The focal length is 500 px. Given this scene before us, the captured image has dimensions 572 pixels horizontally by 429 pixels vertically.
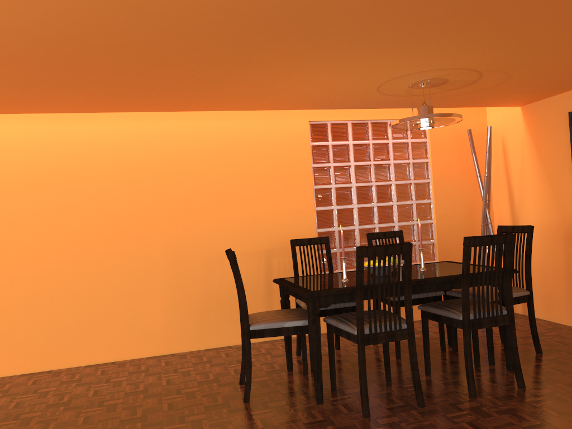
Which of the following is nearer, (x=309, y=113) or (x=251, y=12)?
(x=251, y=12)

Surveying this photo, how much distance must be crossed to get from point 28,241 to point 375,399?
100 inches

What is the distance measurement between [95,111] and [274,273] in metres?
1.75

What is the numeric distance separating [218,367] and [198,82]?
1.82 meters

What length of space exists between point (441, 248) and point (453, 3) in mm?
2764

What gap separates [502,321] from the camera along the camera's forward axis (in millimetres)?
2546

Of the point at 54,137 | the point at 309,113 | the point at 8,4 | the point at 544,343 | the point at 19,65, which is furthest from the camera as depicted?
the point at 309,113

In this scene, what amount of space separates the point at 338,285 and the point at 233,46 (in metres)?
1.32

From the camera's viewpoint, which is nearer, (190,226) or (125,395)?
(125,395)

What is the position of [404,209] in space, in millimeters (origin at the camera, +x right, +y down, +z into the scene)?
(1005, -45, 4214)

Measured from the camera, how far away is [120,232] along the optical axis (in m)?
3.61

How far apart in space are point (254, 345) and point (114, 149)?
1786 millimetres

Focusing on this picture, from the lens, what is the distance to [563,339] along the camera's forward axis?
11.0ft

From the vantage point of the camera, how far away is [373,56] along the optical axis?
2.41 m

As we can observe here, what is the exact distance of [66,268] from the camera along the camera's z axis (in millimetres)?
3514

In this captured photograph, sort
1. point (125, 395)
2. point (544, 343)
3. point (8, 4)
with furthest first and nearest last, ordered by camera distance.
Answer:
1. point (544, 343)
2. point (125, 395)
3. point (8, 4)

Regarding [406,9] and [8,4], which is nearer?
[8,4]

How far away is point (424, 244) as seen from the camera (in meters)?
4.25

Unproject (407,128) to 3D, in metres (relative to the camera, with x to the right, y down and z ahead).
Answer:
(0.78, -0.55, 3.18)

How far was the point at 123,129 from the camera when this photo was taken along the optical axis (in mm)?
3631

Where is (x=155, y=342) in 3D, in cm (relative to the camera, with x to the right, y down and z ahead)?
(-96, 94, 366)

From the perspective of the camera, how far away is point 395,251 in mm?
2336

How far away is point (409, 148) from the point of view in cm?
424
